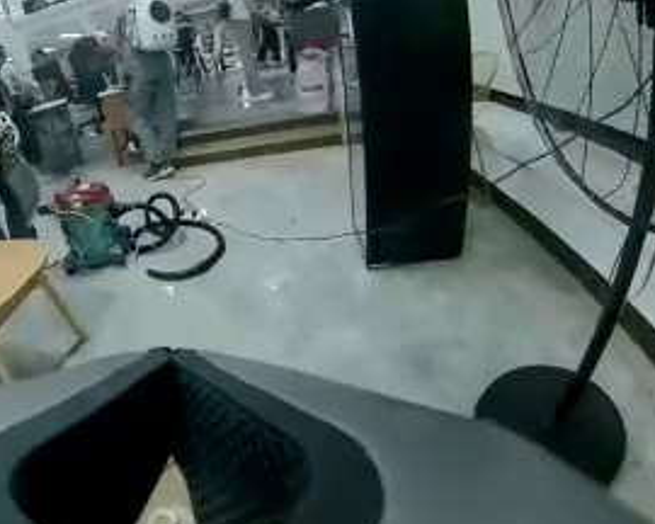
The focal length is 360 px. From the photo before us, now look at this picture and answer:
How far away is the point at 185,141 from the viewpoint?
3.044m

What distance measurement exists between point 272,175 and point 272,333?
1.491m

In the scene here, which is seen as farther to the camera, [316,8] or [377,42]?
[316,8]

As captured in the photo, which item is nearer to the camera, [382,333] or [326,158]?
[382,333]

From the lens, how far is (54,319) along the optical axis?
1.348 meters

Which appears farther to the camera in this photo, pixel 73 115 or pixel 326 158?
pixel 73 115

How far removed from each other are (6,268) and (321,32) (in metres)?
3.449

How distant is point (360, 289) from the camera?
1551 millimetres

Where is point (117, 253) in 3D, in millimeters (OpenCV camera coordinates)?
(-1040, -8, 1672)

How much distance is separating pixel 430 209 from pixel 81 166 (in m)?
3.494

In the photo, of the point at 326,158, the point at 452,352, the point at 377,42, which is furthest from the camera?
the point at 326,158

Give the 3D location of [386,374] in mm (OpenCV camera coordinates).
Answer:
(189, 345, 1213)

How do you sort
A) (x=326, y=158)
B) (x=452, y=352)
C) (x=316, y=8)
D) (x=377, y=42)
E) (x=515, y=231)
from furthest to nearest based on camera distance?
(x=316, y=8) > (x=326, y=158) > (x=515, y=231) > (x=452, y=352) > (x=377, y=42)

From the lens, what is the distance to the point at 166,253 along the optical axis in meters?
1.791

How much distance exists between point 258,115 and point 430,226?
234.8 centimetres

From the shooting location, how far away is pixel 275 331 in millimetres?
1370

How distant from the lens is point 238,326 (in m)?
1.389

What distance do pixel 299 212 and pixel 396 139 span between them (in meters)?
0.886

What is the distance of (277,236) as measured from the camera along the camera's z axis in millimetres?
1898

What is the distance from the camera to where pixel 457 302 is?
1466 mm

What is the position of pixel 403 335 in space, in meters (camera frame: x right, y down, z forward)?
(0.260, 0.249, 1.342)

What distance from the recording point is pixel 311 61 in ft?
10.092

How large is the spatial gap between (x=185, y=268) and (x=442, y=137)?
1.234 meters
